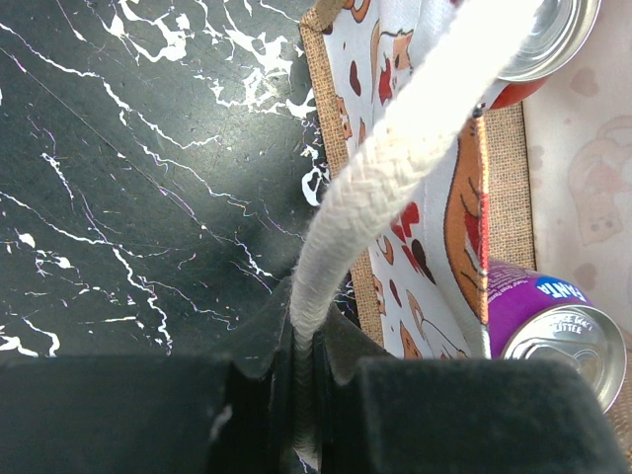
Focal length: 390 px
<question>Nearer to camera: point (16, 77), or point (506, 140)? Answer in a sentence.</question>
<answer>It's point (16, 77).</answer>
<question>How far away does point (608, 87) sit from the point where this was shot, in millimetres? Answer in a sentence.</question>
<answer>Its depth is about 191 mm.</answer>
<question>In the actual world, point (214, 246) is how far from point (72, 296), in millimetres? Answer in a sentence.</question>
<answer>My estimate is 85 mm.</answer>
